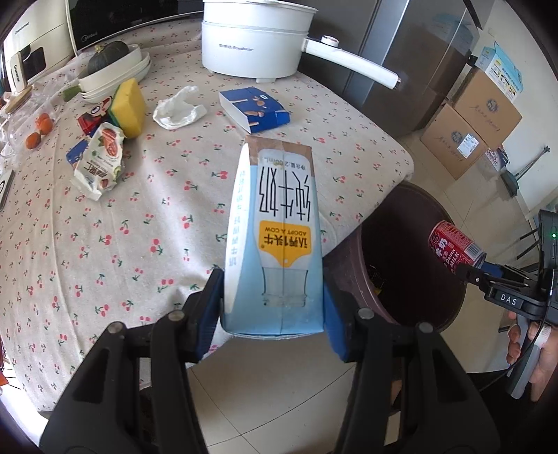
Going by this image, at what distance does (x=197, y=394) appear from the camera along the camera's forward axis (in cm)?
34.6

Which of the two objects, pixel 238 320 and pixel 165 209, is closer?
pixel 238 320

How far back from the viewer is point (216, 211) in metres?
0.202

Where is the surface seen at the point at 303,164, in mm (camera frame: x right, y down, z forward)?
(21, -34, 130)

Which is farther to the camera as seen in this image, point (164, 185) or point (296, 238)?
point (164, 185)

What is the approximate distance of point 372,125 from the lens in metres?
0.344

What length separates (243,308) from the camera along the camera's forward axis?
0.092 meters

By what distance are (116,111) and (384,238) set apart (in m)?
0.545

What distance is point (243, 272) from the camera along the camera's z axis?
0.324 ft

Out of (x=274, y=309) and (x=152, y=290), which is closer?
(x=274, y=309)

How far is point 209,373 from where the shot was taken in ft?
1.231

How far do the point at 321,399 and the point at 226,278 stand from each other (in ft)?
1.690

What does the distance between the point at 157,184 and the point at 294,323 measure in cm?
20.4

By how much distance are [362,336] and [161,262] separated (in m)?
0.181

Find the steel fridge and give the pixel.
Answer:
(418, 56)

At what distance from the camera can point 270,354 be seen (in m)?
0.416

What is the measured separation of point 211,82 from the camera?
0.342m

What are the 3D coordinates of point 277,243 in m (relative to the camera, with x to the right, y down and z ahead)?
(0.004, 0.011, 0.106)
